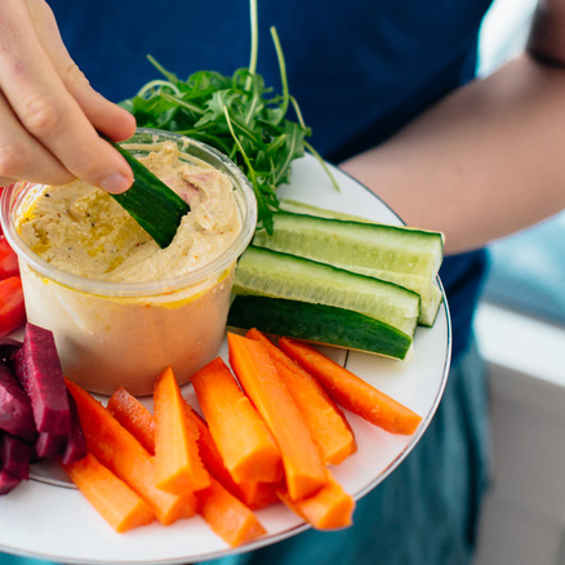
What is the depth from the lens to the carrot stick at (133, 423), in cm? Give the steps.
Opposite edges: (109, 398), (155, 445)
Real size across the line of sight ≈ 2.7 cm
Size in pixels = √((155 − 109)² + (445 − 398)²) = 66 px
Focal length ≈ 1280 px
Depth = focal length × real size ÷ size in pixels = 1280 × 2.7 ÷ 66 = 52.4 cm
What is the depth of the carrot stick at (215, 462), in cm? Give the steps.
Opposite edges: (187, 413), (278, 499)
Real size across the line of sight ≈ 5.0 cm
Size in pixels = √((278 − 187)² + (499 − 413)²) = 125 px
Depth = focal length × real size ÷ size in pixels = 1280 × 5.0 ÷ 125 = 51.2 cm
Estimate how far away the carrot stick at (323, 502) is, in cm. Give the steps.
Opposite edges: (276, 493), (351, 524)
Real size across the line of sight ≈ 3.1 cm
Size in pixels = √((351 − 276)² + (524 − 493)²) = 81 px
Depth = focal length × real size ÷ size in pixels = 1280 × 3.1 ÷ 81 = 49.0 cm
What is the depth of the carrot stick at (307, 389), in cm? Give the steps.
Opposite edges: (254, 329), (339, 464)
Real size across the line of sight ≈ 6.6 cm
Size in pixels = √((339 − 254)² + (464 − 329)²) = 160 px
Depth = focal length × real size ÷ size in pixels = 1280 × 6.6 ÷ 160 = 52.8 cm
